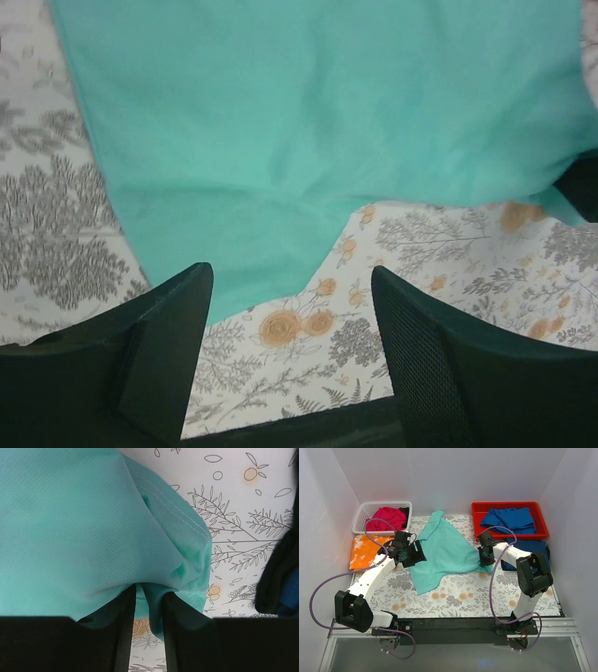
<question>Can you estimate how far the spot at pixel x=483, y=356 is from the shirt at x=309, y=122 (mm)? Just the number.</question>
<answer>236</answer>
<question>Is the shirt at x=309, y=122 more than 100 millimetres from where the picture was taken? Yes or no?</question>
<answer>yes</answer>
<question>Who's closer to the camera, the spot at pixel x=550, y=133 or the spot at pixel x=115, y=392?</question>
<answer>spot at pixel x=115, y=392</answer>
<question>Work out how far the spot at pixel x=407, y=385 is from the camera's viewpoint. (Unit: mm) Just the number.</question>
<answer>100</answer>
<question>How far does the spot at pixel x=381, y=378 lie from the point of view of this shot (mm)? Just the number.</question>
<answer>419</answer>
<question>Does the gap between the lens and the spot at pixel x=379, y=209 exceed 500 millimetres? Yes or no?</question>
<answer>no</answer>
